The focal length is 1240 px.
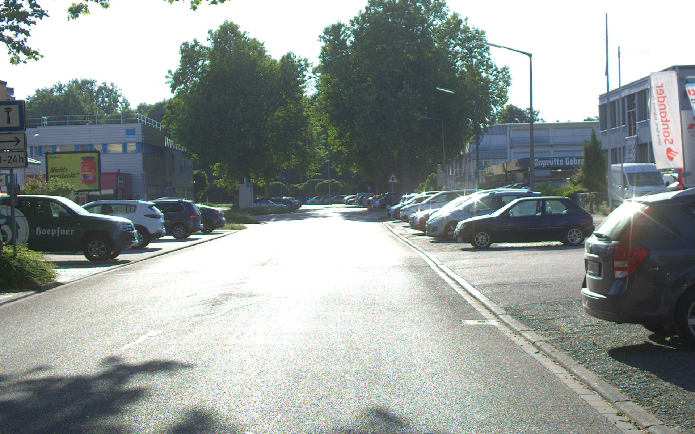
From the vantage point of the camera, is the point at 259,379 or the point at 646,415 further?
the point at 259,379

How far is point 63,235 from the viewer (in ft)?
109

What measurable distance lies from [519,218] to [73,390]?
23.6 m

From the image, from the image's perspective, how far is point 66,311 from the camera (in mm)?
19068

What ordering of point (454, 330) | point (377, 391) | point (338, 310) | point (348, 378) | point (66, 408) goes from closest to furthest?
point (66, 408)
point (377, 391)
point (348, 378)
point (454, 330)
point (338, 310)

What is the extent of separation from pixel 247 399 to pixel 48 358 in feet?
12.6

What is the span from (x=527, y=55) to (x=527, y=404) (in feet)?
178

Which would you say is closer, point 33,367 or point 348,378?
point 348,378

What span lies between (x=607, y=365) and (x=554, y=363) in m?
0.73

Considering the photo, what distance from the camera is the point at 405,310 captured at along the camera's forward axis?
1805 cm

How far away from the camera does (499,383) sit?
34.7 ft

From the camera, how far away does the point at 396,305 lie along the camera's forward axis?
18.6 m

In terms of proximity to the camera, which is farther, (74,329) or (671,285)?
(74,329)

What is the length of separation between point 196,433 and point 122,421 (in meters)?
0.69

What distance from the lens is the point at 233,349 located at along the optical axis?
13.2 m

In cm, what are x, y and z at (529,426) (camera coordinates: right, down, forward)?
(126, 146, 852)

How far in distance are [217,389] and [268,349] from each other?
288cm

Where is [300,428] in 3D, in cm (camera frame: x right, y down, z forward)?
(-30, 145, 840)

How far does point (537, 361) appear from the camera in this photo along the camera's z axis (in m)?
12.2

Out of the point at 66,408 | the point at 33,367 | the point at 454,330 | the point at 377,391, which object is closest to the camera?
the point at 66,408

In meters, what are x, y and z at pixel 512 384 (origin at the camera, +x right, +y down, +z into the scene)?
(1.42, 1.46, 10.55)

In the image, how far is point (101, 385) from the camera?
34.6ft

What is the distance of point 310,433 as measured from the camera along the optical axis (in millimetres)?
8315
